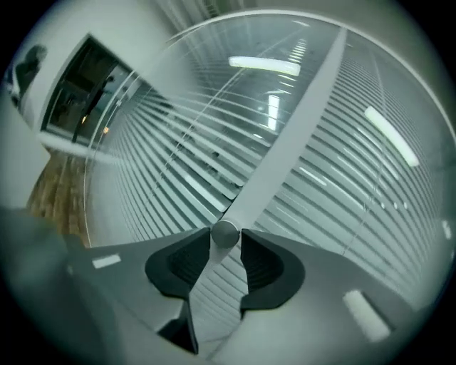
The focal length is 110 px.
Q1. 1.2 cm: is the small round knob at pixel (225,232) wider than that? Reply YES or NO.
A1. YES.

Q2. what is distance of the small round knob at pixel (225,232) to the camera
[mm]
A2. 89 mm.

